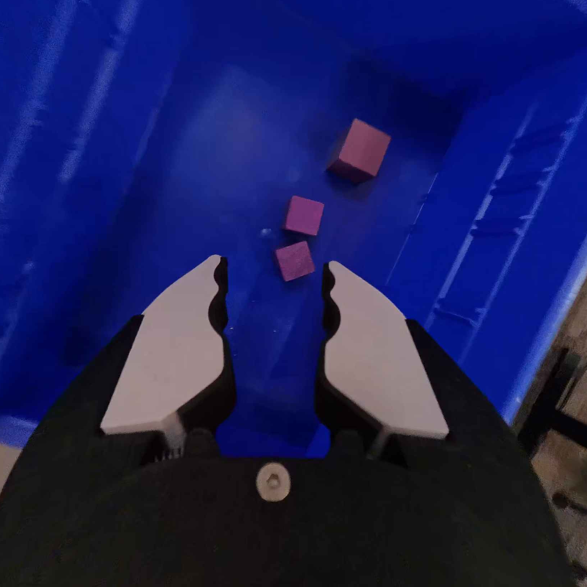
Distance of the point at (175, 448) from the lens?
roughly 67 mm
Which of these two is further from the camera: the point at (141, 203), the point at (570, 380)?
the point at (570, 380)
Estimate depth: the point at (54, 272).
roughly 140 mm
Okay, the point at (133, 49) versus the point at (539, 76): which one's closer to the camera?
the point at (133, 49)
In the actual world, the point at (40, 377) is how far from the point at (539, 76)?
roughly 325 mm
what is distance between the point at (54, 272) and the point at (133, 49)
roughly 115 mm
